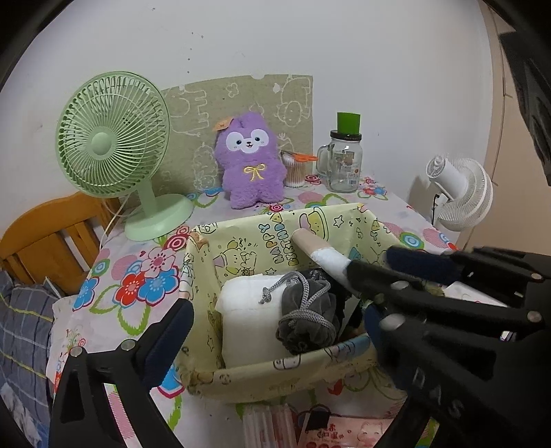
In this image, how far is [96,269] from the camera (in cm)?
29.4

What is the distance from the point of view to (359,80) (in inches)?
17.07

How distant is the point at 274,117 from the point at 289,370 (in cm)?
52.5

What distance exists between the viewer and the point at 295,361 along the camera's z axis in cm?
10.0

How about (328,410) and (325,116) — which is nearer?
(328,410)

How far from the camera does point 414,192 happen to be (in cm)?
72.6

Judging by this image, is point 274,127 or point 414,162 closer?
point 274,127

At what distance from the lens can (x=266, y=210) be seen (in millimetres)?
424

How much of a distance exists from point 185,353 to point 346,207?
0.696 ft

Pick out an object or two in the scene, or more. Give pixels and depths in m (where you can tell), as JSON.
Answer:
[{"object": "wooden chair", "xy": [45, 238]}, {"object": "white fan", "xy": [458, 193]}, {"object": "yellow cartoon-print fabric box", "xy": [241, 241], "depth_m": 0.222}, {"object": "white soft pack", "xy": [248, 310], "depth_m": 0.167}, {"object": "green desk fan", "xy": [114, 138], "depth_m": 0.209}, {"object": "purple plush toy", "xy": [251, 169], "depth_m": 0.403}]

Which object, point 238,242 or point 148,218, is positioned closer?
point 238,242

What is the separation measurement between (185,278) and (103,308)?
221mm

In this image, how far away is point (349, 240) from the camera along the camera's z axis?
255 millimetres

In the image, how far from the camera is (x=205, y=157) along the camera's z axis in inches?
18.98

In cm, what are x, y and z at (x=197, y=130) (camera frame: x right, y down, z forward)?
(-19.3, -26.7, 43.6)

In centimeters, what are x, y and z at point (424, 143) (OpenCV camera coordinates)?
(55.0, -36.4, 59.6)

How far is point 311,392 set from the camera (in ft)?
0.52

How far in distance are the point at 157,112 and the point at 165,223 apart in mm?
219
